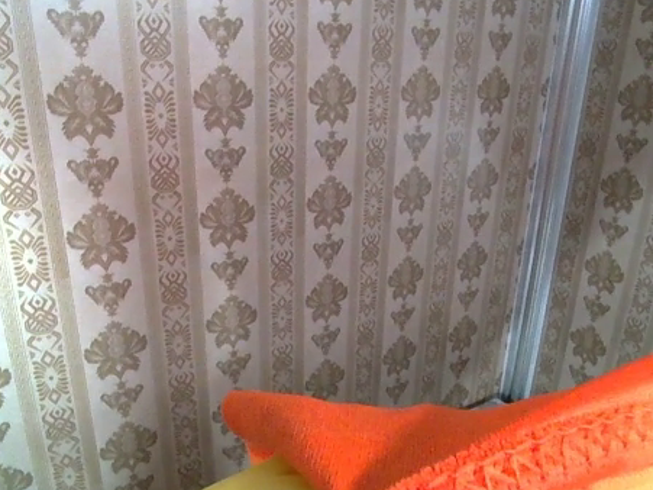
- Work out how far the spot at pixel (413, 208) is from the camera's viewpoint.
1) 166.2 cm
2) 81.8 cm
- 2)
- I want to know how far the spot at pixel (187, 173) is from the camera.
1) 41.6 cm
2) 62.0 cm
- 2)
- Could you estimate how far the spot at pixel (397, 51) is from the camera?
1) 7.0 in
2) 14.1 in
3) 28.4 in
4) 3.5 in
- 3)
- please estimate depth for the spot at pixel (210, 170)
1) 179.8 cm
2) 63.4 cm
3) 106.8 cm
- 2)
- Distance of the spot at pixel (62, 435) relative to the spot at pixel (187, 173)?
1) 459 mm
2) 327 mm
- 2)
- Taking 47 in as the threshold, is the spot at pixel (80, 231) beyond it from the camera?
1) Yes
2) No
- 2)
